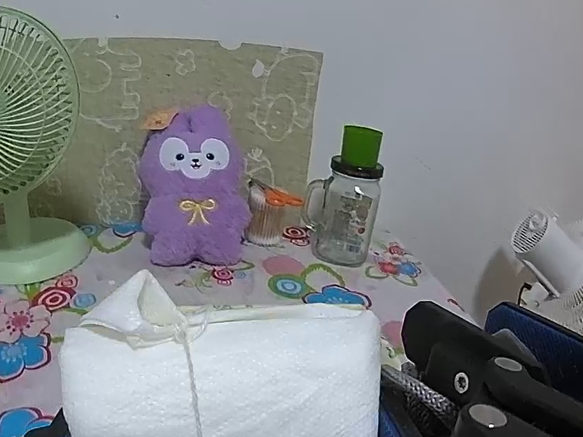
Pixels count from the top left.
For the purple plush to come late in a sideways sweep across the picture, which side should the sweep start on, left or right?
Right.
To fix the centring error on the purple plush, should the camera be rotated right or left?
Left.
